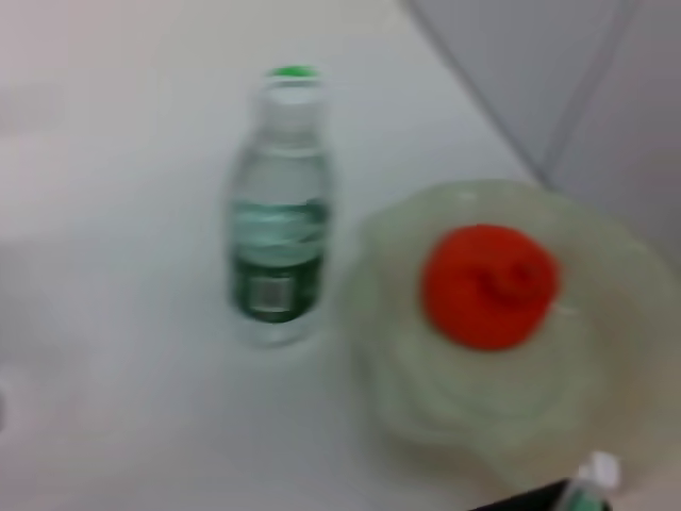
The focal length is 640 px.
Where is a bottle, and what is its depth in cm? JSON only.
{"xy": [280, 208], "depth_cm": 32.4}
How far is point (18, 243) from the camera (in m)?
0.440
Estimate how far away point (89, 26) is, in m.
0.613
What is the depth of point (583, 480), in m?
0.238
